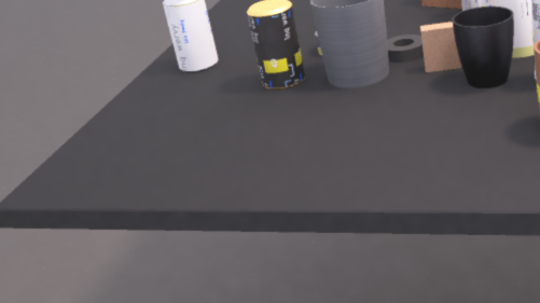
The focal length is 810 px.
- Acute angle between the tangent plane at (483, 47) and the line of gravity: 5°
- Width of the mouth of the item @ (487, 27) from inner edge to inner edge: 0.074 meters
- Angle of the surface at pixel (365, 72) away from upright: 4°
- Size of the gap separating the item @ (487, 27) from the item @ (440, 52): 0.023 meters
